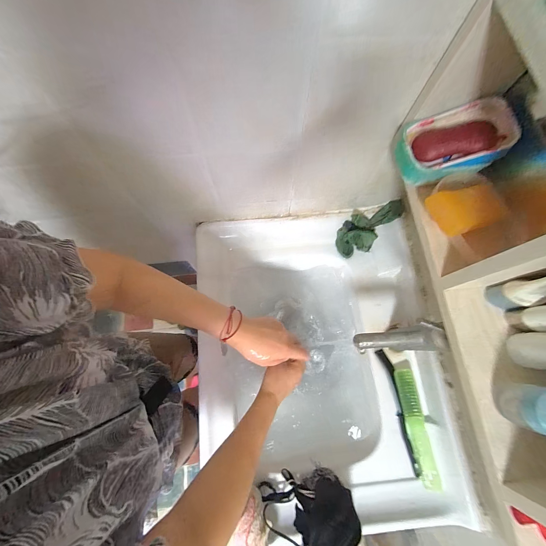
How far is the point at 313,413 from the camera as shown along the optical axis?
0.563 meters

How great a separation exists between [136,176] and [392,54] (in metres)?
0.394

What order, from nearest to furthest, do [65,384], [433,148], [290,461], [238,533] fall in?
[65,384], [433,148], [238,533], [290,461]

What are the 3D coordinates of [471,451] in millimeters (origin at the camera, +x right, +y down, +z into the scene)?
(333, 298, 435)

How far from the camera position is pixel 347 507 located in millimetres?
402

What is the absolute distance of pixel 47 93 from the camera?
289mm

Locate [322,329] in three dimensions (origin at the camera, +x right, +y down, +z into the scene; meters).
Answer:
(0.116, 0.134, 0.613)

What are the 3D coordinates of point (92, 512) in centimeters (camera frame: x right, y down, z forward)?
(-15.8, 20.9, 22.6)

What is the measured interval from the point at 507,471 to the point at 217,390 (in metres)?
0.442

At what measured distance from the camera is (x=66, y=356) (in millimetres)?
257

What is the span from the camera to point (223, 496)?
32.0 cm

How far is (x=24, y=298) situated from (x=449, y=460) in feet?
2.170

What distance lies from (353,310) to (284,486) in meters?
0.372

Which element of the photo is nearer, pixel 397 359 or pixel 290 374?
pixel 290 374

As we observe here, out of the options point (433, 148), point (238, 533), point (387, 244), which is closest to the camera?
point (433, 148)

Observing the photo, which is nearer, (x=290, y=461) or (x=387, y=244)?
(x=290, y=461)

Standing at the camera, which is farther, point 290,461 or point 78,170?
point 290,461

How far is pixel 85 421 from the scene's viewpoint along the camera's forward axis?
0.789ft

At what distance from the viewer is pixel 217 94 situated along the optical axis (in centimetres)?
31.8

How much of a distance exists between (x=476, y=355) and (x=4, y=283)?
474 millimetres

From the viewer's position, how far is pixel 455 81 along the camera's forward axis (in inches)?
12.28

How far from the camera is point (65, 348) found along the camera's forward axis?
0.260 metres

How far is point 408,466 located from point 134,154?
2.355 ft
